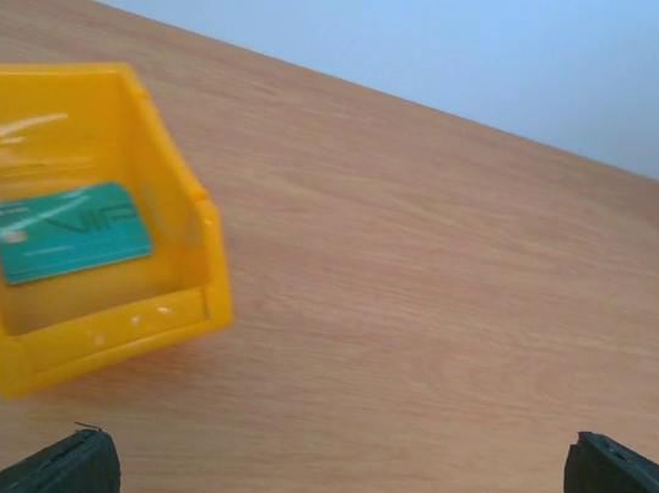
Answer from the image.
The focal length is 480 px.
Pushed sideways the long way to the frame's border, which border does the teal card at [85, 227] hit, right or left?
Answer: Right.
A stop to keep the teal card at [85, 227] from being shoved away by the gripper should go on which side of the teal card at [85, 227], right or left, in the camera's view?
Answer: Left.
